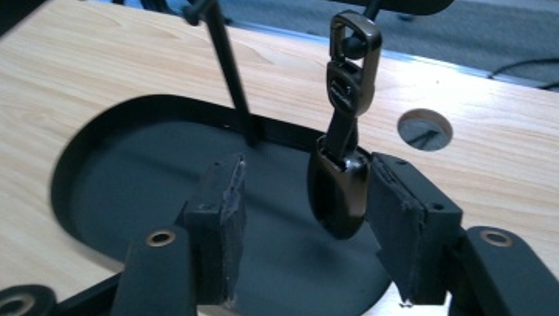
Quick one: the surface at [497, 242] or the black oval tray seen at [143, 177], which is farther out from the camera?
The black oval tray seen at [143, 177], it's more distant.
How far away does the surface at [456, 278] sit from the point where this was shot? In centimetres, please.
7.1 centimetres or so.
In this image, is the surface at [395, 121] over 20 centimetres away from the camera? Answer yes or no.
yes
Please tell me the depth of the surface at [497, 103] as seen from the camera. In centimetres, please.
Estimated at 32.7 centimetres.
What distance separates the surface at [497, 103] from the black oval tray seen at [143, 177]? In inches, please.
That's roughly 13.6 inches.
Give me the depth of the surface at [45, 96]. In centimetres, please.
38.4 centimetres, roughly.
